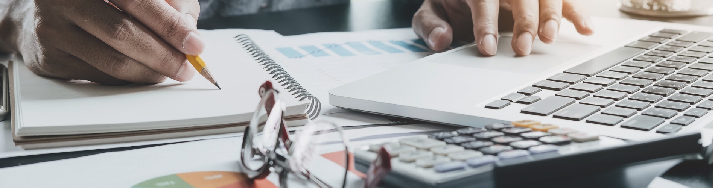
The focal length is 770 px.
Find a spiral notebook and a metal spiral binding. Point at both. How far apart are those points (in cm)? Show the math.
Spiral notebook: at (154, 101), depth ≈ 42.2 cm
Metal spiral binding: at (280, 75), depth ≈ 47.5 cm
Gap across the image ≈ 6.6 cm
Depth gap = 47.5 - 42.2 = 5.3 cm
Total distance = √(gap across the image² + depth gap²) = √(6.6² + 5.3²) = 8.5 cm
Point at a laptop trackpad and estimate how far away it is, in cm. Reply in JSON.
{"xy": [516, 62], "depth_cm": 49.8}
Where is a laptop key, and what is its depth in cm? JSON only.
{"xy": [604, 61], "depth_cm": 48.9}
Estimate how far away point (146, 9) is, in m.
0.442
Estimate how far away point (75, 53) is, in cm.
45.8
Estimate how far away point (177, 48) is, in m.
0.455
